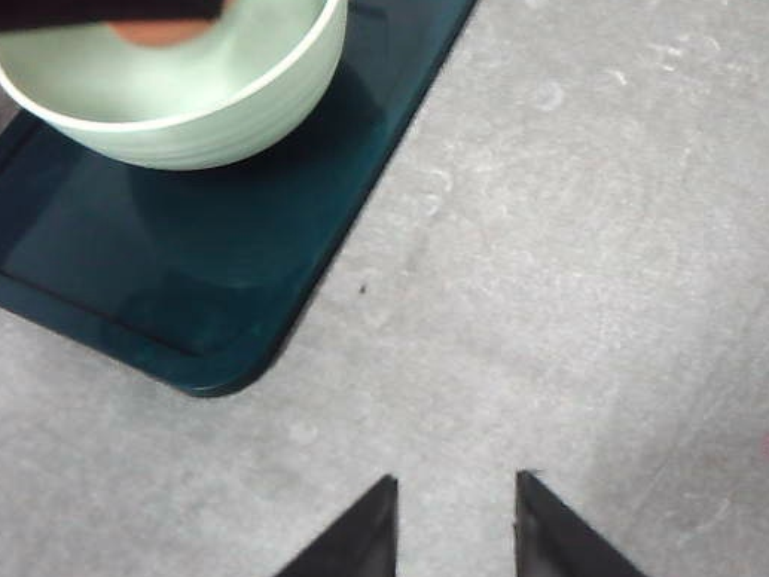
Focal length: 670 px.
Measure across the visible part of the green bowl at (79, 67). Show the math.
True span: about 10.5 cm
Edges: (37, 115), (340, 49)
Apparent span = sqrt((340 - 37)^2 + (115 - 49)^2) = 310 px
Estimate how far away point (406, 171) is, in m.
0.28
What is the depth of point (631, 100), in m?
0.28
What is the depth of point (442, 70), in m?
0.30
